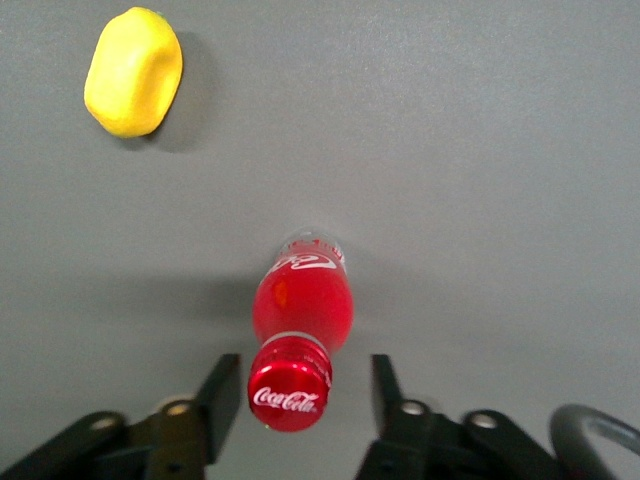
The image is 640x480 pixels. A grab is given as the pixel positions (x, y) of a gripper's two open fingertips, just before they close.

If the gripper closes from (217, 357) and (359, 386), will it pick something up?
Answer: Yes

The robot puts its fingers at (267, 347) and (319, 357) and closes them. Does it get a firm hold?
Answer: No

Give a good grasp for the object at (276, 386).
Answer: [[229, 345], [356, 359]]

